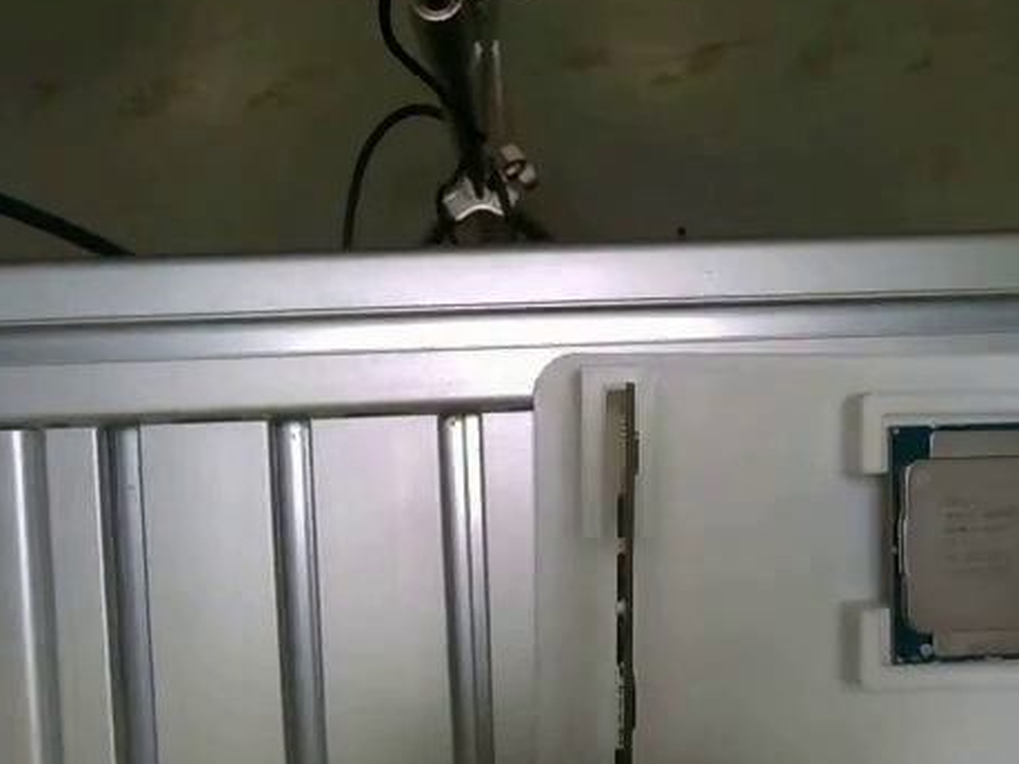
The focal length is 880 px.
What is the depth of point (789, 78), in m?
1.061
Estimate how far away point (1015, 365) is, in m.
0.193
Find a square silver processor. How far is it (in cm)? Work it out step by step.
Location: (997, 527)
Endpoints: (996, 451), (996, 654)
Apparent size = 654 − 451 = 203 px
True size ≈ 4.4 cm
Distance from the camera = focal length × true size / apparent size = 880 × 4.4 / 203 = 19.1 cm
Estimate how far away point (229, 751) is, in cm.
20.3
